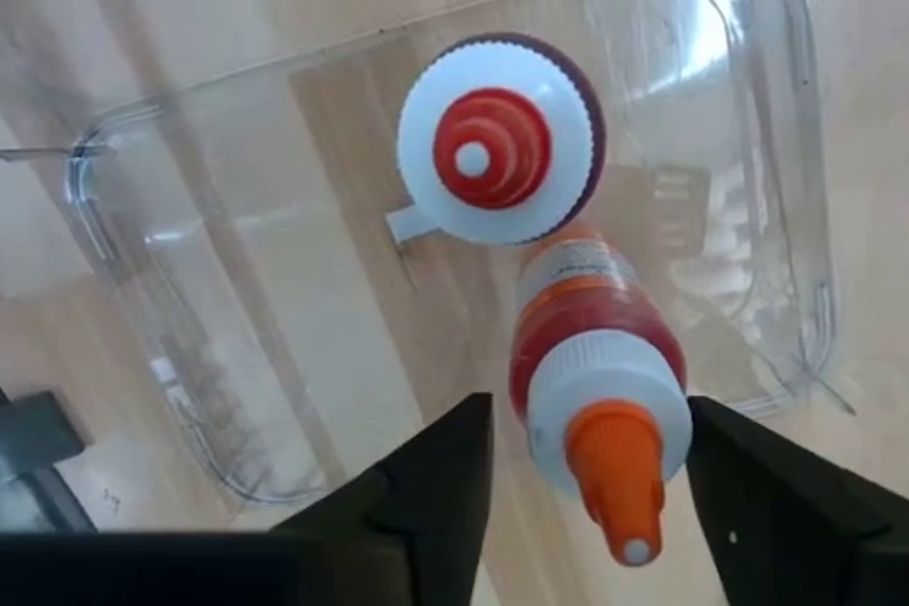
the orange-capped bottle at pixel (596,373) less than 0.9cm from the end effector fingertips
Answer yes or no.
no
